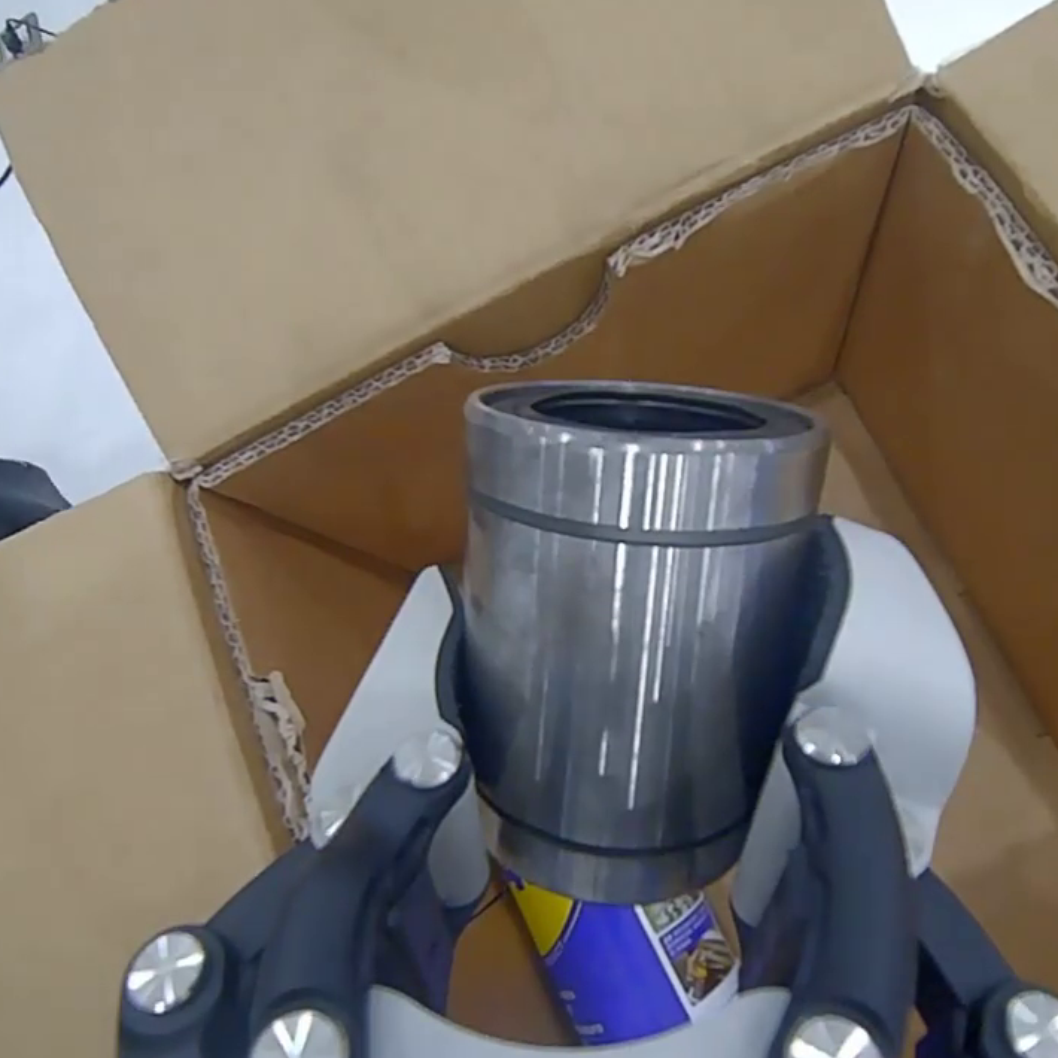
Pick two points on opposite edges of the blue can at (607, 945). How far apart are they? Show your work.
Real size: about 6.0 cm
Opposite edges: (542, 972), (709, 903)
Size in the image = sqrt((709 - 542)^2 + (972 - 903)^2) = 181 px
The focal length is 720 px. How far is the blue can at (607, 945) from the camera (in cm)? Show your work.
Distance from the camera = focal length * real size / size in the image = 720 * 6.0 / 181 = 23.9 cm
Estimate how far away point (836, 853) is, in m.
0.073
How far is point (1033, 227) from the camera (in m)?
0.168
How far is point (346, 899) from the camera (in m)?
0.073
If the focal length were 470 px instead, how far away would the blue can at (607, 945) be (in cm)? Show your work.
Distance from the camera = focal length * real size / size in the image = 470 * 6.0 / 181 = 15.6 cm
